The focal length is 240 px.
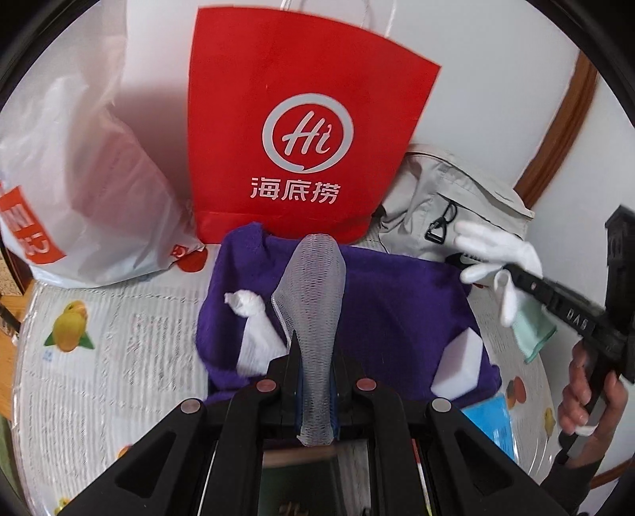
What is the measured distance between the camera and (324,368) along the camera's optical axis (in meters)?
0.102

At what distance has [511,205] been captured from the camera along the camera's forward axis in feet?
0.982

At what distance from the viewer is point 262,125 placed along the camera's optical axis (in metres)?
0.183

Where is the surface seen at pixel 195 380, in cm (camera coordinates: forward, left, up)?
(19.4, 11.0, -9.7)

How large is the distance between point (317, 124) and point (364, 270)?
190 millimetres

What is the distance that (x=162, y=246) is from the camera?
0.234 m

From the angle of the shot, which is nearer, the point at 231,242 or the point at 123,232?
the point at 123,232

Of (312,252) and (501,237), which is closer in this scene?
(312,252)

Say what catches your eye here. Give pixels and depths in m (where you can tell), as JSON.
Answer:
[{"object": "white plastic bag", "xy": [80, 190]}, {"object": "purple towel", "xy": [401, 309], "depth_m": 0.301}, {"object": "fruit-printed tablecloth", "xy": [98, 357]}, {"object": "white mesh cloth", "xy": [313, 313]}, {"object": "red paper bag", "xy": [309, 130], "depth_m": 0.195}]

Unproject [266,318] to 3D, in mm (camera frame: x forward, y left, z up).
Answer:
(233, 46, -42)

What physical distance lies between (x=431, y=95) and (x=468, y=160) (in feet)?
0.587

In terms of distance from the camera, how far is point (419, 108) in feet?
0.616

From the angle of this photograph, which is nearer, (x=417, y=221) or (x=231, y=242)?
(x=231, y=242)

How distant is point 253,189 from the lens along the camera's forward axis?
239 millimetres

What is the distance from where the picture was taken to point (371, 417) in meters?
0.063

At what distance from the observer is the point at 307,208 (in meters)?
0.272

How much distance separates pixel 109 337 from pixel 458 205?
17.94 inches

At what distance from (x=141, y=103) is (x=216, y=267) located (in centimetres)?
25.1
